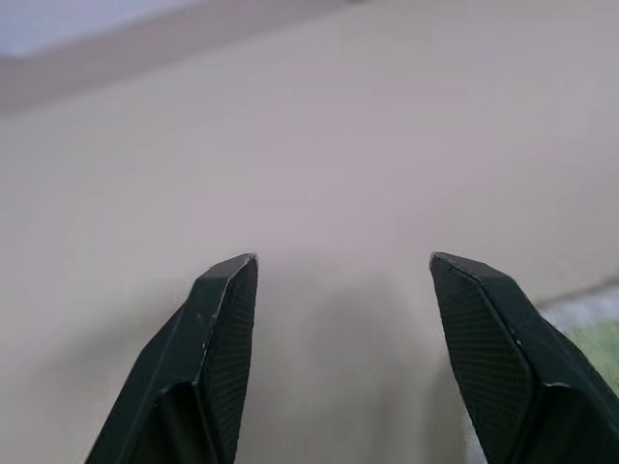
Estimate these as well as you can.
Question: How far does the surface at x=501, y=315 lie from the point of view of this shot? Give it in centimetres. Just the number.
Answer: 6.7

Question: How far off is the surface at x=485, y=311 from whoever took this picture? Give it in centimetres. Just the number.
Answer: 7.0

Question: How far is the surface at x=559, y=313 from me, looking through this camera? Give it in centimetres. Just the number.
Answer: 11.3

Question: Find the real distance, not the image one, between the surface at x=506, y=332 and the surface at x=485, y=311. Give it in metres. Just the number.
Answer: 0.007

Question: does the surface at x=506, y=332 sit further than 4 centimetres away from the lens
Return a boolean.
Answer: True

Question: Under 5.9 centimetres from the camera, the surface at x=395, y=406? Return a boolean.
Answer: False

